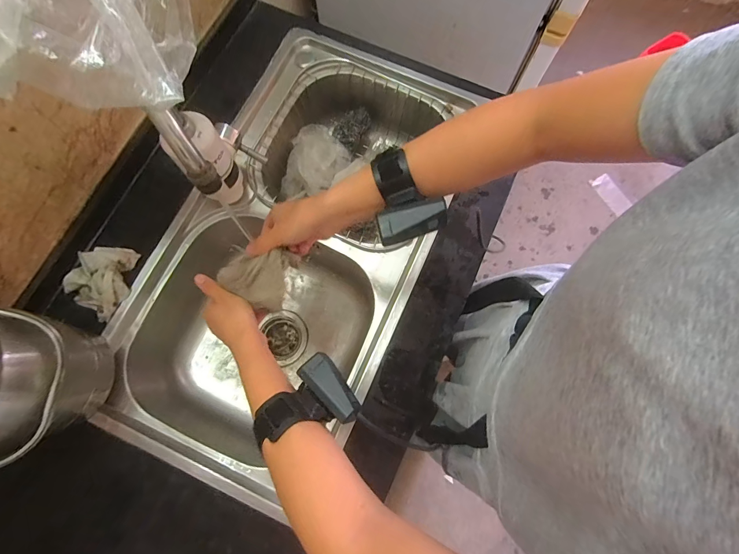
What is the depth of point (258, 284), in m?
0.422
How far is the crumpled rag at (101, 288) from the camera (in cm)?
54.3
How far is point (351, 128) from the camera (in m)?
0.731
